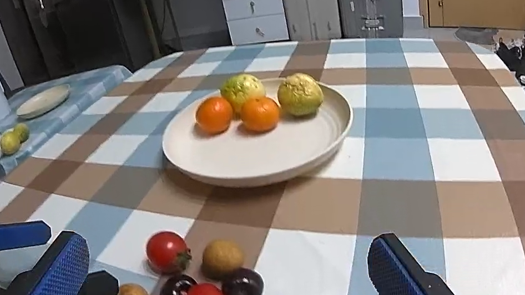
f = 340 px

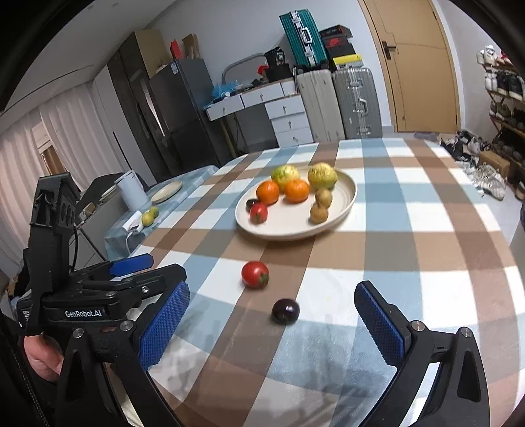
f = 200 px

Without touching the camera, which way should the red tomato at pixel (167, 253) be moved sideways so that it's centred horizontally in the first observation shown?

right

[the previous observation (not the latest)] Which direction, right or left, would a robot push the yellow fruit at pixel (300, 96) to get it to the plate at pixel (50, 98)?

left

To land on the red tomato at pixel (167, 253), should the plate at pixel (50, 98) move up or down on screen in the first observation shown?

down

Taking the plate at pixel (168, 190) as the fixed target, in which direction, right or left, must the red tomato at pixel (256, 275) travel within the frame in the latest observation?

left

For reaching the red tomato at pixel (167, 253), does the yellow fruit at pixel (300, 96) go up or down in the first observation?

down

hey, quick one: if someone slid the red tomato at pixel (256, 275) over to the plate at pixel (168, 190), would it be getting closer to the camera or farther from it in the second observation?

farther

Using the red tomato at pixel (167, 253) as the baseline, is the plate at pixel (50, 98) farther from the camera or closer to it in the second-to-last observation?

farther

